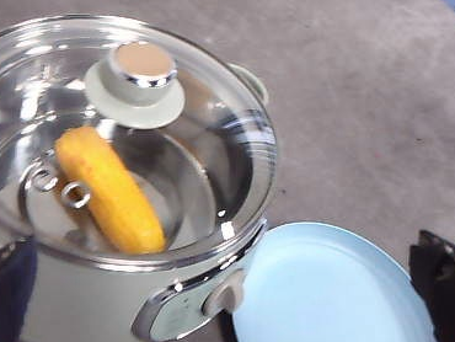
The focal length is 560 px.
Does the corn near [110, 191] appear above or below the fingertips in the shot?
above

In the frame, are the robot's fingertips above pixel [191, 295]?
yes

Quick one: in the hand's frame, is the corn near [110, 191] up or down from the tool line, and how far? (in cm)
11.4 cm down

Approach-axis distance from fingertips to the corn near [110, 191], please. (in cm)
around 26.8 cm

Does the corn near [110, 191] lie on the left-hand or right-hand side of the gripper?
left

